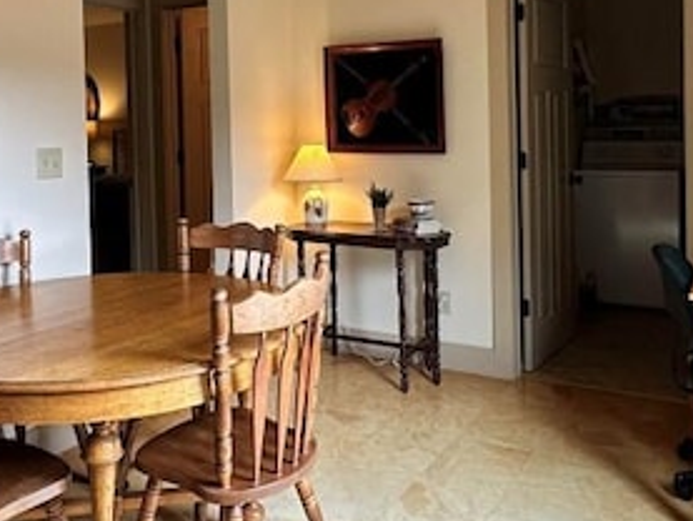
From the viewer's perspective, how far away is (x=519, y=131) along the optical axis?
399 centimetres

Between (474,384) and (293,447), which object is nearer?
(293,447)

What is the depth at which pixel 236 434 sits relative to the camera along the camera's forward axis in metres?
2.23

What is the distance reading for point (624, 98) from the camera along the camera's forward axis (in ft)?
18.3

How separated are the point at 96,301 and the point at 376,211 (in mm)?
1897

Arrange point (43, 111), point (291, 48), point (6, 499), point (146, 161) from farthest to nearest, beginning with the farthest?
1. point (146, 161)
2. point (291, 48)
3. point (43, 111)
4. point (6, 499)

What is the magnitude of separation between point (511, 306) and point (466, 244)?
1.22ft

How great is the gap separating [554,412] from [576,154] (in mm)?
2095

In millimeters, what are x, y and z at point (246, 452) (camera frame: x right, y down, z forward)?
(-267, 479, 2127)

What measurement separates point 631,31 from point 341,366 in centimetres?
324

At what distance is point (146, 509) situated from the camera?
218 centimetres

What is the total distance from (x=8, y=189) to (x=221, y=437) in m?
1.51

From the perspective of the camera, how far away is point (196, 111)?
216 inches

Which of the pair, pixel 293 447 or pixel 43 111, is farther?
pixel 43 111

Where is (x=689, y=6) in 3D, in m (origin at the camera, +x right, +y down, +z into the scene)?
(1.50, -1.13, 3.46)

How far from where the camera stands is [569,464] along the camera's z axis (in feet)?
10.4

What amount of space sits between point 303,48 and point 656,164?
2.40 meters

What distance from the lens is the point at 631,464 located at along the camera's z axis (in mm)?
3184

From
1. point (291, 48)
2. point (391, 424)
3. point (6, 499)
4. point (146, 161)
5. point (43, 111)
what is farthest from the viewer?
point (146, 161)

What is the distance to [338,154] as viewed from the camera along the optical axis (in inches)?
171

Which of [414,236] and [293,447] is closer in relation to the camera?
[293,447]

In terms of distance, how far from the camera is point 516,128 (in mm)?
3972

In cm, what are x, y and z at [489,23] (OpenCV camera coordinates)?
(70, -118, 385)
